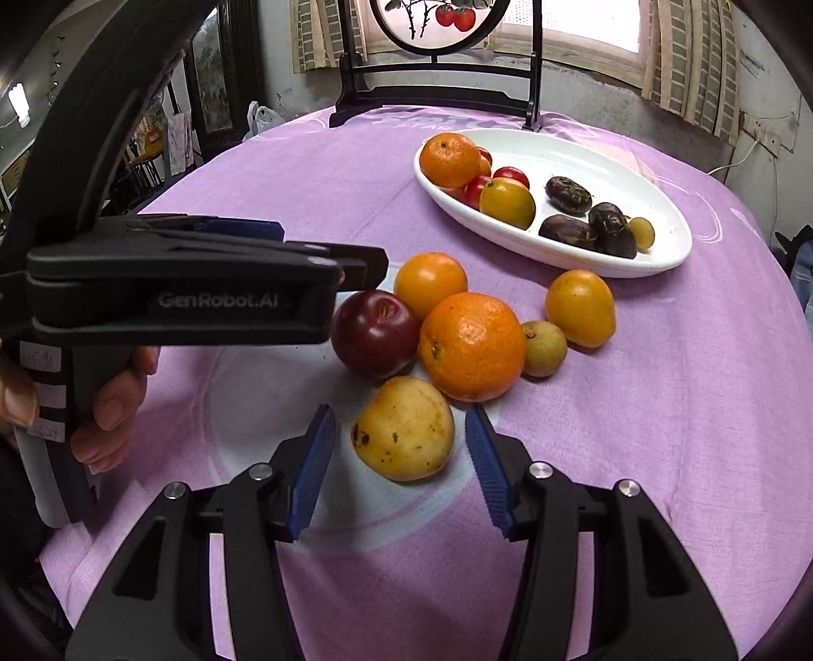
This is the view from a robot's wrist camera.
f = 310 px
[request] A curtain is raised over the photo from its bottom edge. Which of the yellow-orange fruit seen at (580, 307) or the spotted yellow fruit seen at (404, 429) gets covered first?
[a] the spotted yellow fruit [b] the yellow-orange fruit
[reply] a
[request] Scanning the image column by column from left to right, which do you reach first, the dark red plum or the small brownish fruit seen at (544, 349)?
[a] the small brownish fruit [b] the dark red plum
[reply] b
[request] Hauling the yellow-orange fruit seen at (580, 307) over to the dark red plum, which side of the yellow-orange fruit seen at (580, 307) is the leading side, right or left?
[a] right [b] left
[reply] b
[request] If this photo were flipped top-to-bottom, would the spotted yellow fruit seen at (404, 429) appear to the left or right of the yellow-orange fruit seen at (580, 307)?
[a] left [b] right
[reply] a
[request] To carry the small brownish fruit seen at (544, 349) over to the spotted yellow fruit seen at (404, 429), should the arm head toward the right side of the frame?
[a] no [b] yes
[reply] a
